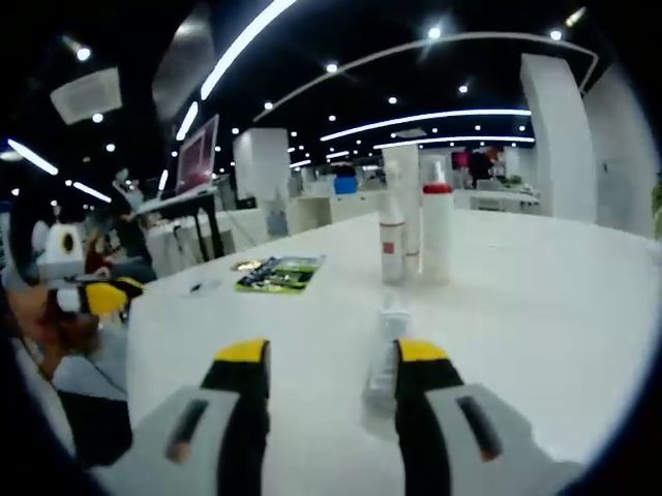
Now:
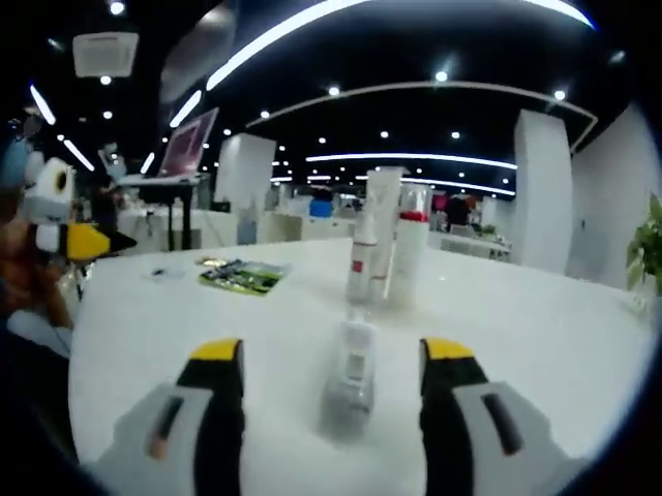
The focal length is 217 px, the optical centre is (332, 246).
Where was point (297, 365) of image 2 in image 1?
[339, 359]
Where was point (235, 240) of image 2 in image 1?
[266, 234]
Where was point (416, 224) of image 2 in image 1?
[439, 196]
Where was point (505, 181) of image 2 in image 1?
[522, 128]
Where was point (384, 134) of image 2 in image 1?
[392, 100]
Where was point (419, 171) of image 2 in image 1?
[435, 130]
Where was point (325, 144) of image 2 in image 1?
[336, 121]
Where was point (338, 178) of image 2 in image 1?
[356, 151]
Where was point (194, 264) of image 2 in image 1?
[230, 271]
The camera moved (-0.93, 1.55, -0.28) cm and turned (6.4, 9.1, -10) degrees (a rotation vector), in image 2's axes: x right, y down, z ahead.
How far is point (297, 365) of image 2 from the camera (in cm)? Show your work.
In image 1: (339, 359)
Lens distortion: too large to triangulate
Depth ~ 15.7 cm
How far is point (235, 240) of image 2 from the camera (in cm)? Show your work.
In image 1: (266, 234)
Lens distortion: too large to triangulate
Depth ~ 202.0 cm
